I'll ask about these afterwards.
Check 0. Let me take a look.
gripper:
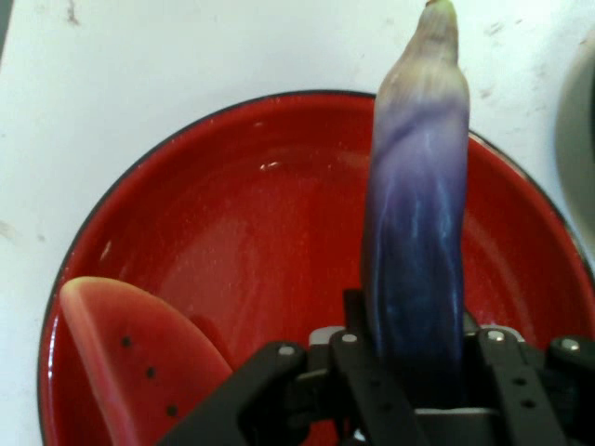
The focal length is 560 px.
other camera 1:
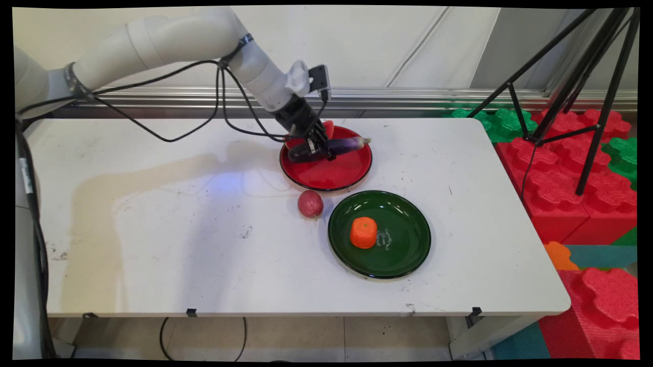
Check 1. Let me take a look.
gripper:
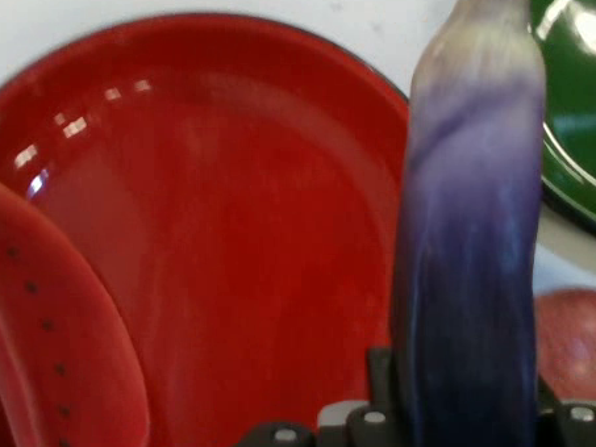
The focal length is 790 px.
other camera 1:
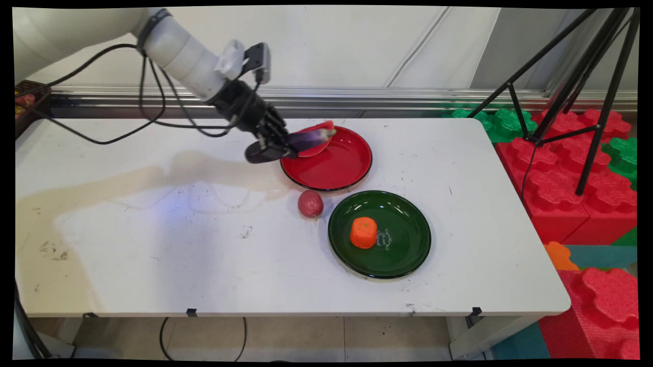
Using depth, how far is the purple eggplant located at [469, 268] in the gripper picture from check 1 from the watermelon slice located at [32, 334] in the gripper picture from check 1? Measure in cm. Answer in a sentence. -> The direct distance between the purple eggplant located at [469, 268] in the gripper picture from check 1 and the watermelon slice located at [32, 334] in the gripper picture from check 1 works out to 20 cm.
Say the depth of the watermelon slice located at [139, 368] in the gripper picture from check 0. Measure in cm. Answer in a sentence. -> From where the picture was taken, the watermelon slice located at [139, 368] in the gripper picture from check 0 is about 21 cm away.
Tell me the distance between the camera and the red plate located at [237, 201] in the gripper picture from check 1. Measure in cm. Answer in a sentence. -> The range from the camera to the red plate located at [237, 201] in the gripper picture from check 1 is 38 cm.
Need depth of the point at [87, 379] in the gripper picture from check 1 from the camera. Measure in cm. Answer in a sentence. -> The distance between the camera and the point at [87, 379] in the gripper picture from check 1 comes out to 30 cm.
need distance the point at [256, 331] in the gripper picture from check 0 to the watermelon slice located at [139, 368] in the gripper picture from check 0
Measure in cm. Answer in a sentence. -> As the crow flies, the point at [256, 331] in the gripper picture from check 0 to the watermelon slice located at [139, 368] in the gripper picture from check 0 is 7 cm.
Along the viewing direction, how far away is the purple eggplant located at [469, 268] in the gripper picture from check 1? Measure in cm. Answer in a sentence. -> The estimated depth of the purple eggplant located at [469, 268] in the gripper picture from check 1 from the camera is 14 cm.
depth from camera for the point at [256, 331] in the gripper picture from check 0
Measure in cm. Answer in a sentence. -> The point at [256, 331] in the gripper picture from check 0 has a depth from the camera of 27 cm.
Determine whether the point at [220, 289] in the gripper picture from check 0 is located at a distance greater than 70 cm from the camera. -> No
